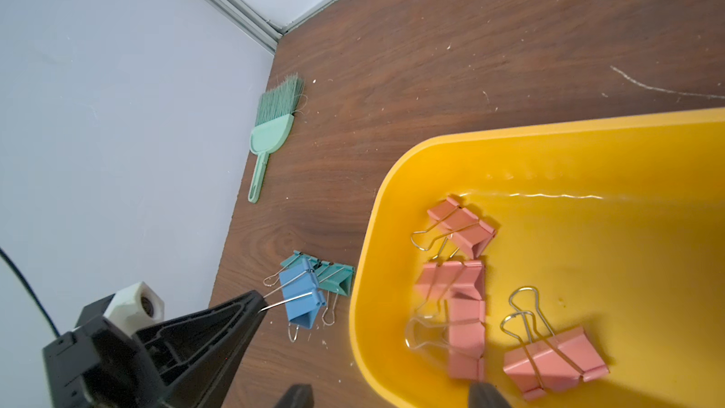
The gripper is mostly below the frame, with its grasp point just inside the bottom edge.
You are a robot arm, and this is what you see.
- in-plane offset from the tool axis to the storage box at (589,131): 109 millimetres to the right; 59 millimetres up
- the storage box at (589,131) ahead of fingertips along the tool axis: 100 millimetres
